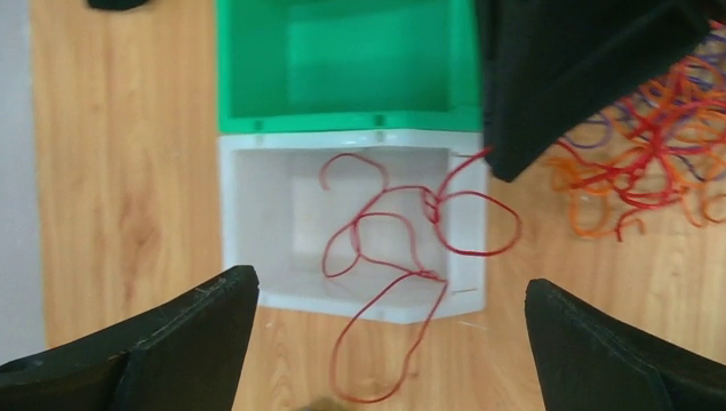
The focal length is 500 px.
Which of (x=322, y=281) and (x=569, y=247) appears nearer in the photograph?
(x=569, y=247)

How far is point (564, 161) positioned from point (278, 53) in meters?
0.234

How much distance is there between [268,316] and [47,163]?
1.026ft

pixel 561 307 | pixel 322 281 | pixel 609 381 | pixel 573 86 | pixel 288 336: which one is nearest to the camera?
pixel 609 381

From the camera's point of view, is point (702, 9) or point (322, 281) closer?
point (702, 9)

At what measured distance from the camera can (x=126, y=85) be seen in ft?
1.627

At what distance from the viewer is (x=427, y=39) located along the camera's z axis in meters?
0.365

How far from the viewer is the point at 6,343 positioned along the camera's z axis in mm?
539

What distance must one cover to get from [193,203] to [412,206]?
216 millimetres

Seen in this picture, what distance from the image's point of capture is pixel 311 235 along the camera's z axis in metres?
0.416

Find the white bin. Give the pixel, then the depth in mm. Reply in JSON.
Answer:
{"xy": [238, 230], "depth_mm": 359}

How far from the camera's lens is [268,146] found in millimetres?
337

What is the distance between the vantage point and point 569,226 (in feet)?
1.090

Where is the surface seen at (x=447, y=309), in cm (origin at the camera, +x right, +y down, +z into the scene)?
(5.6, 6.8, 31.8)

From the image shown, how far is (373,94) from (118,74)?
0.275 metres

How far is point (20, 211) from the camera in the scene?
547 mm

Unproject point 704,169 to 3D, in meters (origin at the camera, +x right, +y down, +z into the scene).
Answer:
(0.215, -0.023, 0.297)

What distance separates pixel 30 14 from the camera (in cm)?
54.5
